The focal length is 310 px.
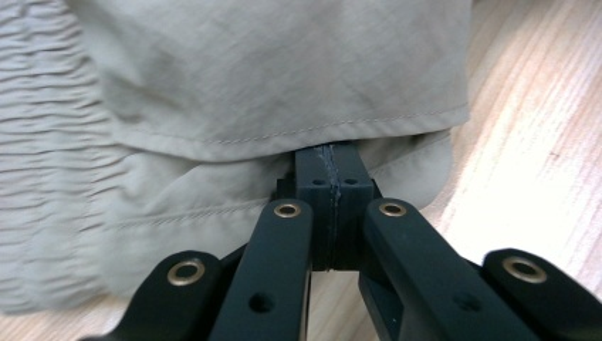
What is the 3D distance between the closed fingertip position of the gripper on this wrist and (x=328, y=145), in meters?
0.01

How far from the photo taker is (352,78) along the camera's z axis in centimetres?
10.1

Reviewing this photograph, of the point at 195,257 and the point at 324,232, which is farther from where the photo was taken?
the point at 324,232

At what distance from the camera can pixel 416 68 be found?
0.10 metres

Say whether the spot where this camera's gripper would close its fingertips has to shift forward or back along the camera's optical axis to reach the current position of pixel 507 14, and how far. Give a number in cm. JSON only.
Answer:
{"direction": "forward", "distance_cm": 3.1}

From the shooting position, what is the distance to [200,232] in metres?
0.12

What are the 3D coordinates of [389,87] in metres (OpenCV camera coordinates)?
(0.030, -0.028, 0.103)

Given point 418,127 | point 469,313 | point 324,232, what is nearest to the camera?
point 469,313

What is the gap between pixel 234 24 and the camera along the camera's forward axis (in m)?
0.10

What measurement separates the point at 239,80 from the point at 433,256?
0.258ft

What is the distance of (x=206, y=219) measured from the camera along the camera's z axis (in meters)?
0.12

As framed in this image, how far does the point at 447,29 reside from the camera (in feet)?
0.34

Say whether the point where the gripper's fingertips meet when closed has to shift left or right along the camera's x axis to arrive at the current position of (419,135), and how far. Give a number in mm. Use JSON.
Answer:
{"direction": "right", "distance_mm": 36}

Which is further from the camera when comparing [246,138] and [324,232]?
[246,138]

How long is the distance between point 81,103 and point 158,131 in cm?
5.9

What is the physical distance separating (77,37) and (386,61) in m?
0.17

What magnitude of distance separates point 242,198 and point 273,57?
54 millimetres

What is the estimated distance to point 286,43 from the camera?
97mm

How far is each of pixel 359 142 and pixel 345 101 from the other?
1.7 centimetres

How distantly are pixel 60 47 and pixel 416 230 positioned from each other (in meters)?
0.20

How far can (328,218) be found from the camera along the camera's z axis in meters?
0.09

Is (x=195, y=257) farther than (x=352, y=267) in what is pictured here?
No

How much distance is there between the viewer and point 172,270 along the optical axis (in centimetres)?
6.1

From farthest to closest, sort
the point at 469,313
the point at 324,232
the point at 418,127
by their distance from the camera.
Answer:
the point at 418,127
the point at 324,232
the point at 469,313

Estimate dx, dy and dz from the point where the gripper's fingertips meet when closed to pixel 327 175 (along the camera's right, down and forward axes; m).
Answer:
(-0.002, -0.001, -0.021)

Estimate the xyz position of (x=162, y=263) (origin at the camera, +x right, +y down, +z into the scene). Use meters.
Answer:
(-0.028, 0.019, 0.063)

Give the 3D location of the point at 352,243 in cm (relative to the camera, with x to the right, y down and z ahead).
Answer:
(1.5, 2.1, 9.0)
